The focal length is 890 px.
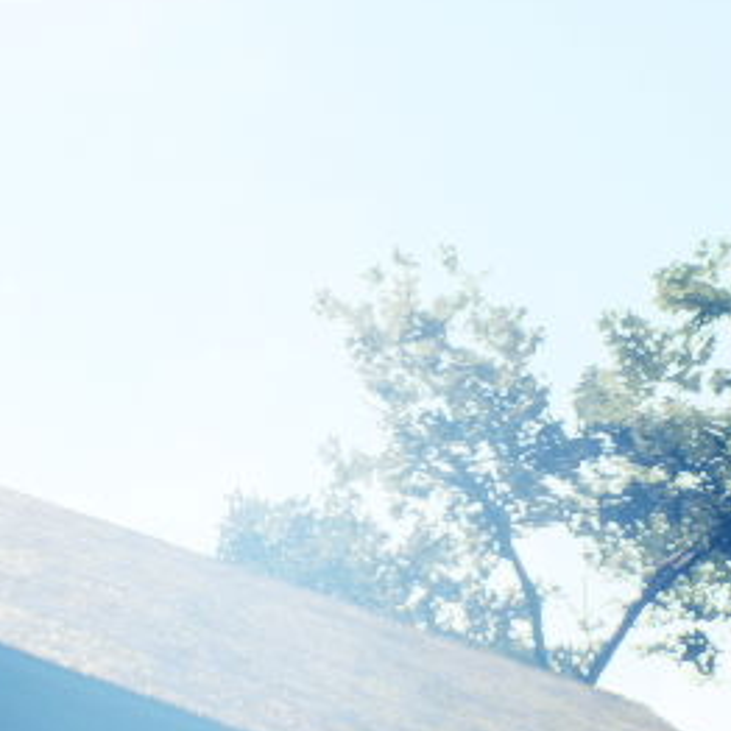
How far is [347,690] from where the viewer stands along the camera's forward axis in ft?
22.9

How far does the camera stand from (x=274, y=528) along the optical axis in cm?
7238

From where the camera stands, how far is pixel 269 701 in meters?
5.86

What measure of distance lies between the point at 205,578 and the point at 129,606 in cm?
280

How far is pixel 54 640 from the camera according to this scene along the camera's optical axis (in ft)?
17.8

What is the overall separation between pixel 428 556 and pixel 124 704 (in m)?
22.0

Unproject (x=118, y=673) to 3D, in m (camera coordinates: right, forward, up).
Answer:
(-1.54, 5.22, -1.96)

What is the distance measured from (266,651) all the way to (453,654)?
401 centimetres

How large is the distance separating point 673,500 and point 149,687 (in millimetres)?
23947

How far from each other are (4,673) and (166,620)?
1453mm

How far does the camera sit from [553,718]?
8922mm

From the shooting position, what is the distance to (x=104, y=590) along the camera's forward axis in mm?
7454

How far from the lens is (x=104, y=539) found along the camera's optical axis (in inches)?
401

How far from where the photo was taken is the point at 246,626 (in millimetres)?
8091

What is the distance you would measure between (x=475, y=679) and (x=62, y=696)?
4.87 meters

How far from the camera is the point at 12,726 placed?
19.6ft

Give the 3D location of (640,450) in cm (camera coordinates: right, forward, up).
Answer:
(658, 2436, -240)

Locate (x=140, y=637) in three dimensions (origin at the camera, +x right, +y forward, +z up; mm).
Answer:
(-1678, 6292, -2065)
